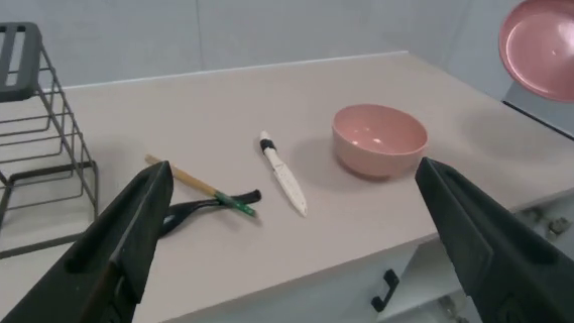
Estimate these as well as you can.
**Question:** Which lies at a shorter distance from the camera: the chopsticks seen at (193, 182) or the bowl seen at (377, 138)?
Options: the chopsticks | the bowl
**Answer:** the chopsticks

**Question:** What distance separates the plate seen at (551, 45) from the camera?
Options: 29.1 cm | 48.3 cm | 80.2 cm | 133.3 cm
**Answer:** 48.3 cm

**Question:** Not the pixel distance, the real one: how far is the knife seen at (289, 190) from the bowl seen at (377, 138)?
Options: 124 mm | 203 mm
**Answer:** 203 mm

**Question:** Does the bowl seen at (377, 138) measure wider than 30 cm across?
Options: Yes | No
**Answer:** No

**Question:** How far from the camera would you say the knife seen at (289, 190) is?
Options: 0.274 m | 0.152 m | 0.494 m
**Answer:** 0.494 m

